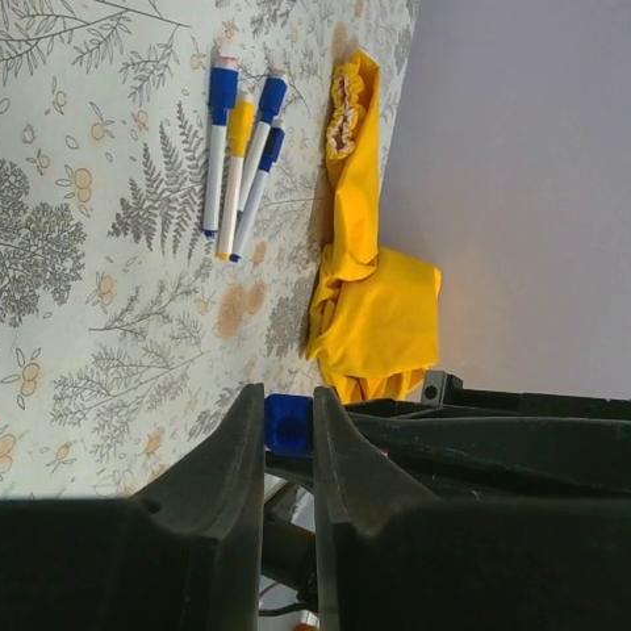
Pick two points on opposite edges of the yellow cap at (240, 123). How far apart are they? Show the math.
Physical span ~ 4.2 cm
Edges: (237, 156), (245, 90)
Span in pixels = sqrt((245 - 237)**2 + (156 - 90)**2) = 66 px
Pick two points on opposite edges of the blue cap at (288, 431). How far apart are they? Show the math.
Physical span ~ 1.5 cm
Edges: (288, 395), (288, 455)
Span in pixels = 455 - 395 = 60 px
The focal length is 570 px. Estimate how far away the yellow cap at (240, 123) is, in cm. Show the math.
Distance = focal length * physical span / span in pixels = 570 * 4.2 / 66 = 36.3 cm
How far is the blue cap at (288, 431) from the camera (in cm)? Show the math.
Distance = focal length * physical span / span in pixels = 570 * 1.5 / 60 = 14.2 cm
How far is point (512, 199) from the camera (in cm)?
75.0
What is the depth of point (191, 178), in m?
0.351
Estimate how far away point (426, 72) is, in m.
0.769
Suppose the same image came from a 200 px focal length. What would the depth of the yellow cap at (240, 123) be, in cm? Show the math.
Distance = focal length * physical span / span in pixels = 200 * 4.2 / 66 = 12.7 cm
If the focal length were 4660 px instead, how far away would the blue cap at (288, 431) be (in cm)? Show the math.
Distance = focal length * physical span / span in pixels = 4660 * 1.5 / 60 = 116.5 cm
